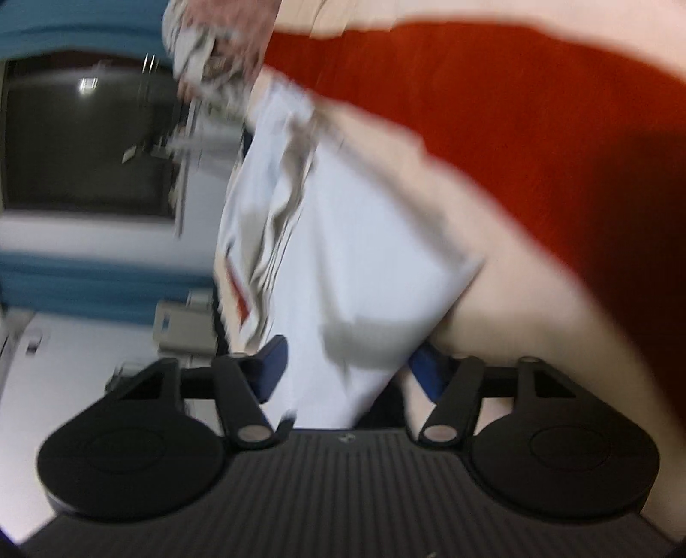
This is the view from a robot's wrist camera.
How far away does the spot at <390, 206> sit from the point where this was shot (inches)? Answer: Approximately 6.6 in.
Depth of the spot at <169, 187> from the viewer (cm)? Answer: I'd estimate 169.9 cm.
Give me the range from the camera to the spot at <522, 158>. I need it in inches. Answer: 4.4 in or so.
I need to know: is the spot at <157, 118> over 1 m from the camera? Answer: yes
